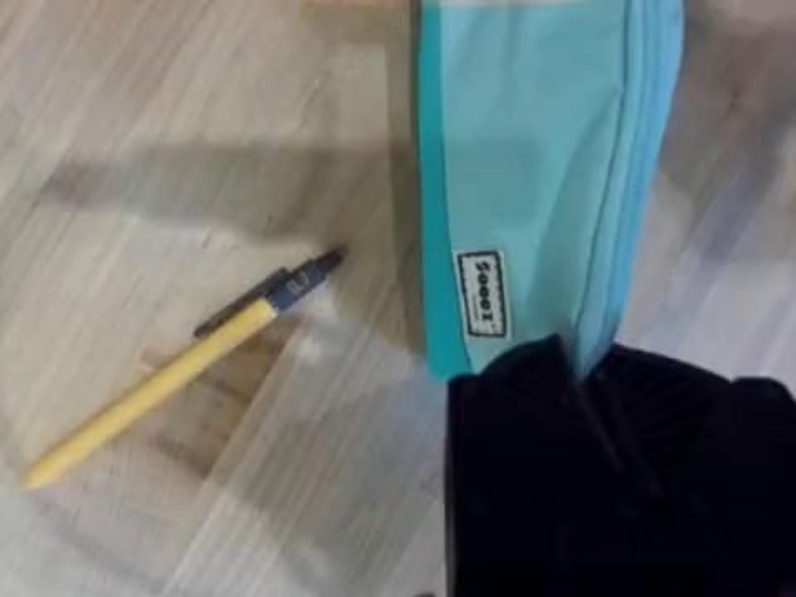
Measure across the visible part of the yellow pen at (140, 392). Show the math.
Real size ≈ 14.6 cm
Edges: (25, 477), (339, 248)
Size in the image = √((339 - 25)² + (477 - 248)²) = 389 px
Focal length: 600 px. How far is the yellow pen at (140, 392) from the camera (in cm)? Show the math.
Depth = focal length × real size / size in the image = 600 × 14.6 / 389 = 22.5 cm
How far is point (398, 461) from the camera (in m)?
0.265
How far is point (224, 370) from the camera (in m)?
0.244
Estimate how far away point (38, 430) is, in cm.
23.1
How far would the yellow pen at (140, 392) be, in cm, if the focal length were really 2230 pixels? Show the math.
Depth = focal length × real size / size in the image = 2230 × 14.6 / 389 = 83.7 cm
